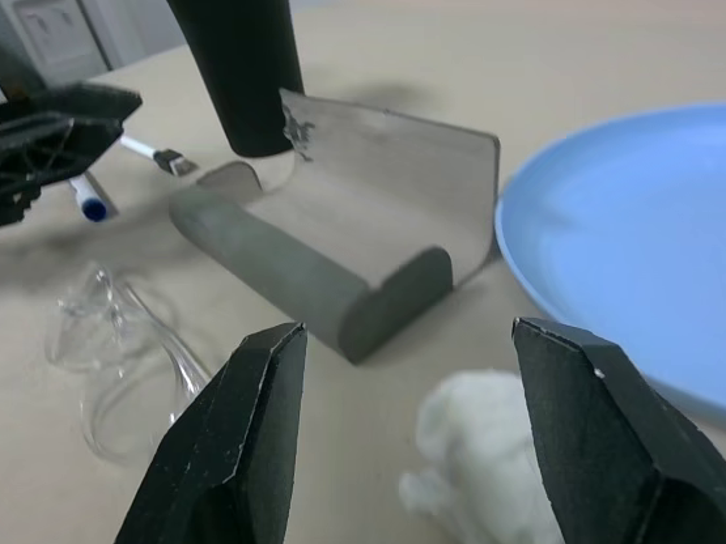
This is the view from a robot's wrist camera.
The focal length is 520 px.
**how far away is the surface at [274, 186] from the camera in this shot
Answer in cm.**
It's about 30 cm away.

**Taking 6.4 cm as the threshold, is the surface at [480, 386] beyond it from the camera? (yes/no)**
Yes.

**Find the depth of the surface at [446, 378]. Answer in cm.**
It's roughly 17 cm from the lens.

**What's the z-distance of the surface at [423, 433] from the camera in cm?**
The surface at [423, 433] sits about 15 cm away.

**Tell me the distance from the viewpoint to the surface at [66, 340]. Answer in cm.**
Looks like 22 cm.

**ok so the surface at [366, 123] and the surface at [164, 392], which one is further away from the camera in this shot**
The surface at [366, 123], by depth.

